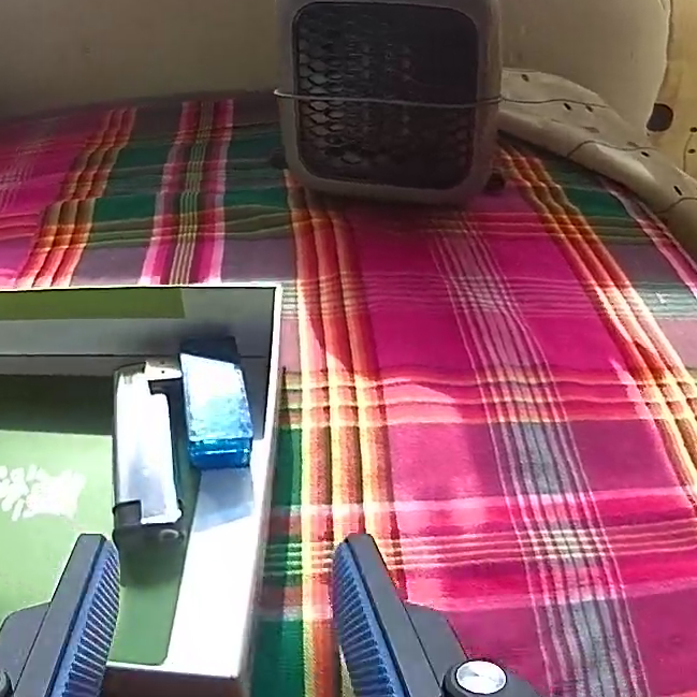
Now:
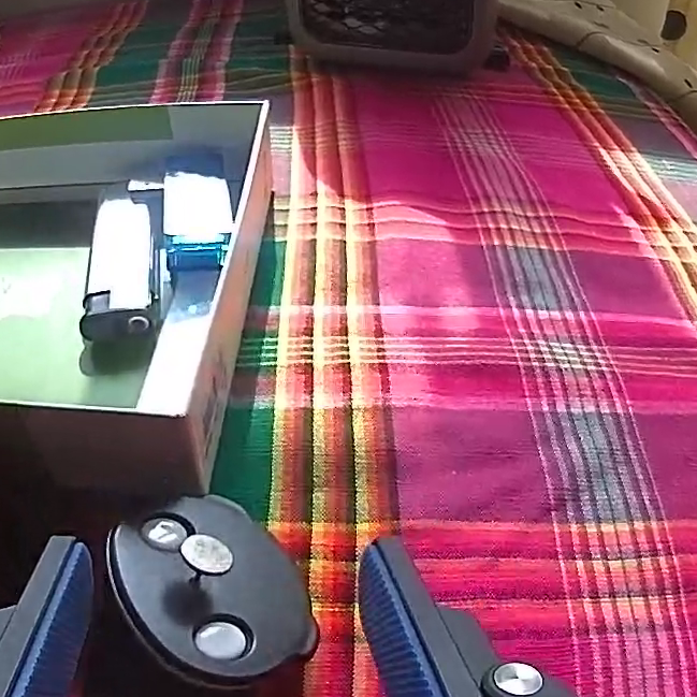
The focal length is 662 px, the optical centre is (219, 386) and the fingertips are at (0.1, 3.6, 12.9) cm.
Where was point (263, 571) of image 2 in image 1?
out of view
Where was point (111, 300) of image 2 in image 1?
[141, 511]
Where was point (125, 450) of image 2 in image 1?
[179, 694]
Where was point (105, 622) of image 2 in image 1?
out of view
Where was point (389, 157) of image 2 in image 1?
[395, 321]
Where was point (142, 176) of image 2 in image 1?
[157, 359]
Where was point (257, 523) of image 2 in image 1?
out of view
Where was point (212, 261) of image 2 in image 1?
[233, 459]
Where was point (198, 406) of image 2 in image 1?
[244, 655]
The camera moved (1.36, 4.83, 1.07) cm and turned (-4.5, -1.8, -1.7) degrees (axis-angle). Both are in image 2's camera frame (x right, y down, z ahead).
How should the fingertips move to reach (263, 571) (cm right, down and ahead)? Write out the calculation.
Same point in image 1: out of view, so can't triangulate
Depth: about 13.1 cm
Right of the camera = (x - centre x) * depth / focal length = (263 - 219) * 13.1 / 662 = 0.9 cm
Down from the camera = (y - centre y) * depth / focal length = (571 - 386) * 13.1 / 662 = 3.7 cm
Offset = (right, down, depth) - fingertips = (0.9, 3.7, 13.1) - (0.1, 3.6, 12.9) = (0.8, 0.1, 0.2) cm
Would closing now pinch that exact spot? yes
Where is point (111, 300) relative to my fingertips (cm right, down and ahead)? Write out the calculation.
Same point in image 1: (141, 511)
Lens distortion: small
Without the rotation = (141, 511) rotated by (4.5, 1.8, 1.7) degrees = (160, 456)
Shift in y = 456 - 300 = 156 px
Pixels from centre = 456 - 386 = 70 px
Depth = (focal length * move down - pixels from centre * move ahead) / shift = (662 * 4.83 - 70 * 1.07) / 156 = (3197.46 - 74.9) / 156 = 3122.56 / 156 = 20.0 cm
Right of the camera = (x - centre x) * depth / focal length = (111 - 219) * 20.0 / 662 = -3.3 cm
Down from the camera = (y - centre y) * depth / focal length = (300 - 386) * 20.0 / 662 = -2.6 cm
Offset = (right, down, depth) - fingertips = (-3.3, -2.6, 20.0) - (0.1, 3.6, 12.9) = (-3.4, -6.2, 7.1) cm
Would closing now pinch that exact spot? no
